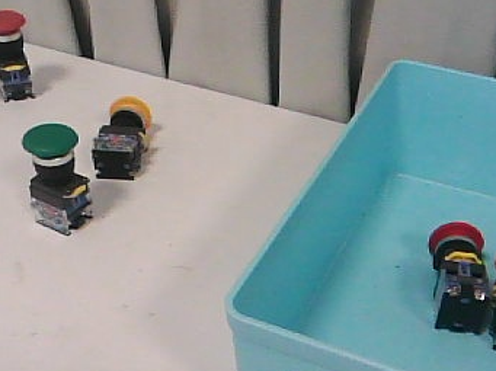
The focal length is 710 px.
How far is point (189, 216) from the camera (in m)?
0.57
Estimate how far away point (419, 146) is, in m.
0.59
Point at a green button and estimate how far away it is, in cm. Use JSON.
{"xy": [48, 141], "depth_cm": 51.0}
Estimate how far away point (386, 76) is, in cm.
54.3
